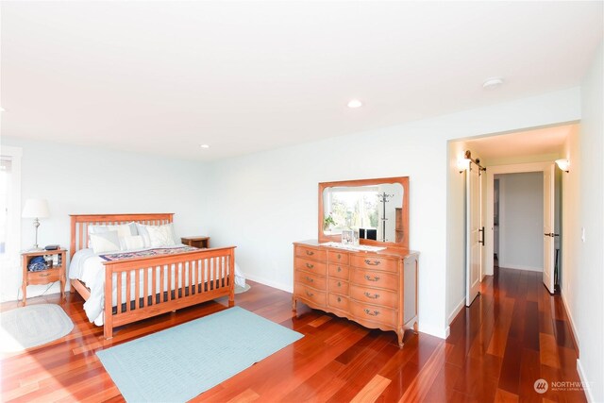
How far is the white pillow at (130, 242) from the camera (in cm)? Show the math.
Endpoints: (120, 244), (143, 242)
Physical span ≈ 37.1 cm
Span in the image = sqrt((143 - 120)^2 + (244 - 242)^2) = 23 px
Focal length ≈ 280 px
Distance from the camera = focal length * physical span / span in the image = 280 * 37.1 / 23 = 451.7 cm
